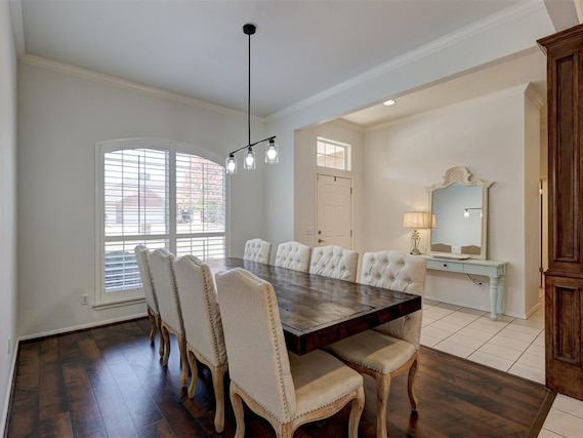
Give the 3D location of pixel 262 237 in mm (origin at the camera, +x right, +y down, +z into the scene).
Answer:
(-481, 307, 5177)

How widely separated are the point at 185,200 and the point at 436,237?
3.80 m

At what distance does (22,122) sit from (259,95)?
2690mm

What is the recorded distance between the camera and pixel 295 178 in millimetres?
4757

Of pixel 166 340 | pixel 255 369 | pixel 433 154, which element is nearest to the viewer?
pixel 255 369

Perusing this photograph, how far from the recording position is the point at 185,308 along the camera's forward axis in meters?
2.14

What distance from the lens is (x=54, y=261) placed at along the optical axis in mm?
3340

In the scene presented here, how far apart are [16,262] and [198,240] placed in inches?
78.4

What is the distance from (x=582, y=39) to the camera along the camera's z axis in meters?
2.26

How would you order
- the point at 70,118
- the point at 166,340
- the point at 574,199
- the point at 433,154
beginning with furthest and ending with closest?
1. the point at 433,154
2. the point at 70,118
3. the point at 166,340
4. the point at 574,199

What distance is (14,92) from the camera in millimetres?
2851

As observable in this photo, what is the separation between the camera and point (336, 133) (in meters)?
5.45

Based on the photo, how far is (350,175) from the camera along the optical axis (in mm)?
5705

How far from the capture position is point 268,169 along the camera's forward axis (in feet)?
17.0

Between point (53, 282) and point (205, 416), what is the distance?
2.47 meters

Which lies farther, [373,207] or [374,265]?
[373,207]

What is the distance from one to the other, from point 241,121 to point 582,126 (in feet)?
13.2

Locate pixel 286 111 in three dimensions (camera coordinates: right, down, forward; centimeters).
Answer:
(-8, -166, 480)

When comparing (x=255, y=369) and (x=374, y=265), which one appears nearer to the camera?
(x=255, y=369)

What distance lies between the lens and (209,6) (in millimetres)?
2467

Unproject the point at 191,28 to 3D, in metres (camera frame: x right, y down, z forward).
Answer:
(-0.89, -1.69, 2.73)

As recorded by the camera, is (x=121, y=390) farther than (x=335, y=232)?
No

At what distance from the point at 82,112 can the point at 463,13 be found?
3.95m
